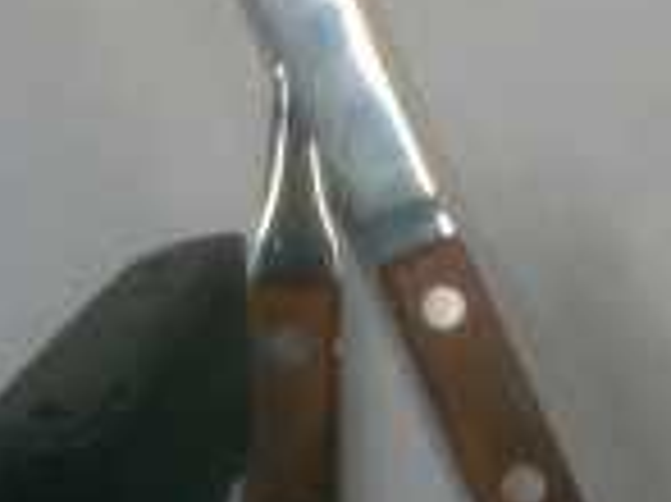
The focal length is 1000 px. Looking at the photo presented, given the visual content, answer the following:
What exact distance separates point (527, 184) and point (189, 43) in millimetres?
58

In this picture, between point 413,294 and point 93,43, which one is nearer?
point 413,294

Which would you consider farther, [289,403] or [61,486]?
[289,403]

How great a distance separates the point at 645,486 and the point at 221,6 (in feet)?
0.330

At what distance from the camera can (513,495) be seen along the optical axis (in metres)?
0.138

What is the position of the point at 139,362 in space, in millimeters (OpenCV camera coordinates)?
(-15, 8, 79)

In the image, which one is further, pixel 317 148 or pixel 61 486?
pixel 317 148

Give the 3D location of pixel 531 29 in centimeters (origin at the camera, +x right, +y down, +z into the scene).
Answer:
(3.2, -3.5, 15.5)

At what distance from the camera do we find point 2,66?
0.166 meters

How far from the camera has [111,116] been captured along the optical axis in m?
0.163

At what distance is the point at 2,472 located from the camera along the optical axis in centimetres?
7.0

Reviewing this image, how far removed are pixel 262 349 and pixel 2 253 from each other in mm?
46

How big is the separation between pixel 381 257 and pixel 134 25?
0.056 meters

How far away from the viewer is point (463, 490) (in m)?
0.151

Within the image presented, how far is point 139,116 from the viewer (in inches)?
6.41

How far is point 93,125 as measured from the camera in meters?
0.164

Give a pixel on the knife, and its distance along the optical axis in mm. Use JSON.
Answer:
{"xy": [431, 298], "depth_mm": 143}

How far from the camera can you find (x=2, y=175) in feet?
0.541
